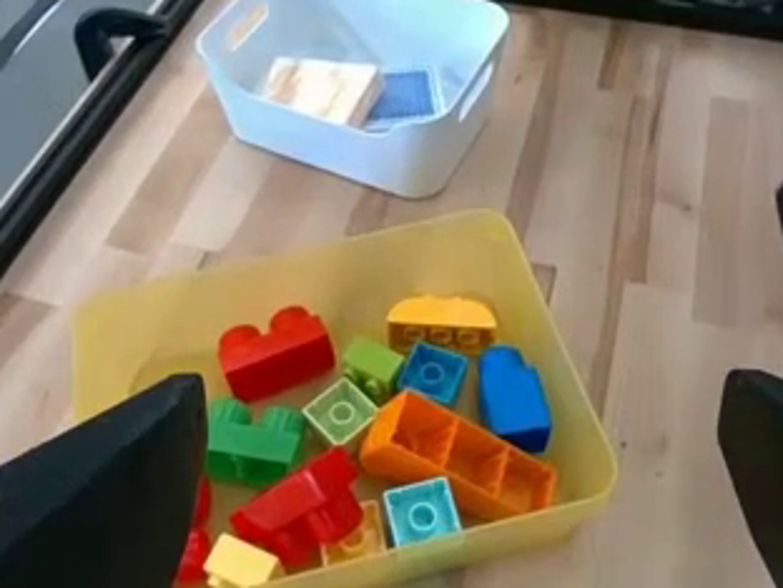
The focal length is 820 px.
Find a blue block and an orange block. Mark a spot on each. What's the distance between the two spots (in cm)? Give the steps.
Blue block: at (515, 413), depth: about 43.7 cm
Orange block: at (425, 443), depth: about 41.9 cm
Gap in the image plane: about 5.1 cm
Depth gap = 43.7 - 41.9 = 1.8 cm
Straight-line distance = sqrt(gap in the image plane^2 + depth gap^2) = sqrt(5.1^2 + 1.8^2) = 5.4 cm
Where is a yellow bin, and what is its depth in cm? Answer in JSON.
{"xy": [151, 327], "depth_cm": 48.4}
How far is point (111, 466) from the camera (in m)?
0.08
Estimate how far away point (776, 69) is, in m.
0.66
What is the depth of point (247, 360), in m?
0.46
